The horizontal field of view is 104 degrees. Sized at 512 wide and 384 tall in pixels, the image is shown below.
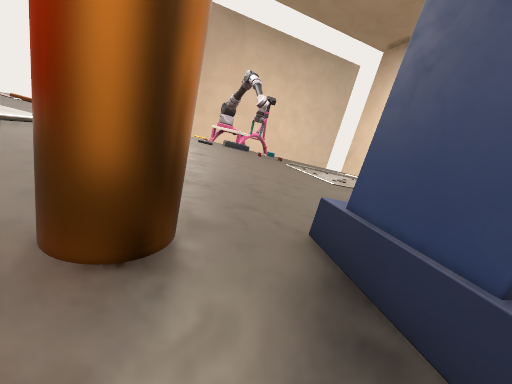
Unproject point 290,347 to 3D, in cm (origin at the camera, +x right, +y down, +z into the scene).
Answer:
(2.1, 9.4, 12.0)

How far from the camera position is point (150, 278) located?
144mm

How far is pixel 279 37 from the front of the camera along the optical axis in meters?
3.608

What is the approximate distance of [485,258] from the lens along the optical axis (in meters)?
0.123

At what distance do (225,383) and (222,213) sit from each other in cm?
20.7

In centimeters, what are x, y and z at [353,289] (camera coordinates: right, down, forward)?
(9.4, 9.4, 19.2)

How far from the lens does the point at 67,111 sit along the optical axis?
0.115 metres

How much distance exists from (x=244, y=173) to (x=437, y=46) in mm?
523

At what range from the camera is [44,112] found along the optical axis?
0.118m

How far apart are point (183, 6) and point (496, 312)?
25.3cm

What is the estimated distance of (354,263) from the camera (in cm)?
20.4

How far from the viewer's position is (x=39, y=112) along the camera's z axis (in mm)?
120

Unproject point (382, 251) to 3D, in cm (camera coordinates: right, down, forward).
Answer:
(11.2, 5.3, 17.7)

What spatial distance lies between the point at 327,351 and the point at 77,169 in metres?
0.192

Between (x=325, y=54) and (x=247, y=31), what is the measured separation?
61.16 inches

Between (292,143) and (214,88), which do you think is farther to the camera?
(292,143)

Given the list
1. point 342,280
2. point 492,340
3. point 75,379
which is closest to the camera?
point 75,379

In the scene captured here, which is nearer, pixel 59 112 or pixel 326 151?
pixel 59 112

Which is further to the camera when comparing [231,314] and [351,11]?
[351,11]

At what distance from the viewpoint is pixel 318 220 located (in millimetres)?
274

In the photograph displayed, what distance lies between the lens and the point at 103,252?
5.65 inches

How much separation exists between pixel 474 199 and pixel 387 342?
0.114 metres

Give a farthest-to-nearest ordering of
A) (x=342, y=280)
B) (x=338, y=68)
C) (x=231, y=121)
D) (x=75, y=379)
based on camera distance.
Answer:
(x=338, y=68) > (x=231, y=121) > (x=342, y=280) > (x=75, y=379)
